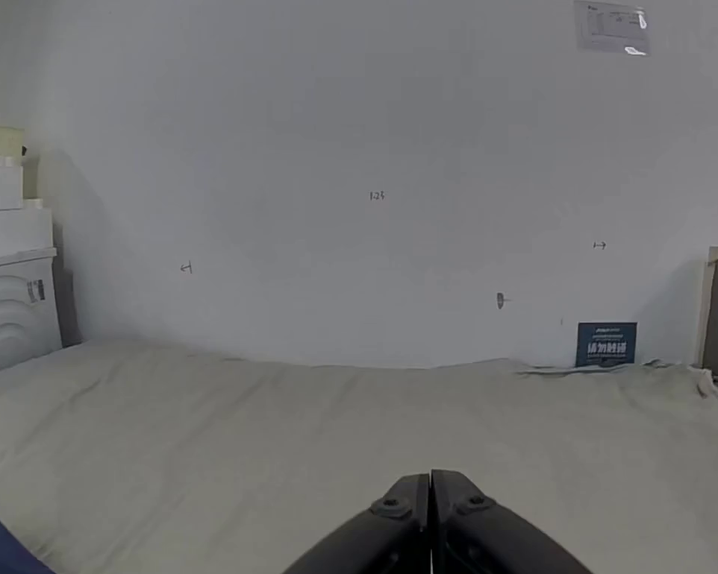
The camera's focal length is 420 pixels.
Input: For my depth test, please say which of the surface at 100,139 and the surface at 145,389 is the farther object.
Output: The surface at 100,139.
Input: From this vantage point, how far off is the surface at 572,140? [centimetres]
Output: 98.4 cm.
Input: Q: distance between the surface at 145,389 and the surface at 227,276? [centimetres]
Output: 45.5 cm.
